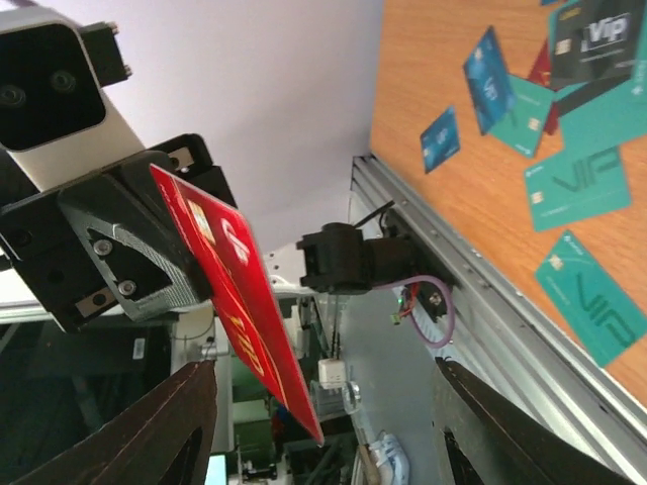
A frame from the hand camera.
Were the teal credit card seen at <598, 310> dragged directly toward the gripper, would it drift left or right in this view?
left
To give the red credit card seen at <216, 232> more sideways clearance from the teal credit card seen at <598, 310>, which way should the red credit card seen at <216, 232> be slid in the image, left or right?
left
Discarding the one that sits higher in the picture, which of the teal credit card seen at <598, 310> or the red credit card seen at <216, 232> is kept?
the teal credit card
Raising the minimum range of a depth filter until one of the teal credit card seen at <598, 310> or the red credit card seen at <216, 232> is dropped, which goes first?
the red credit card
Sweeping your eyes across from the left edge, would the red credit card seen at <216, 232> be seen before or after the midpoint?
before
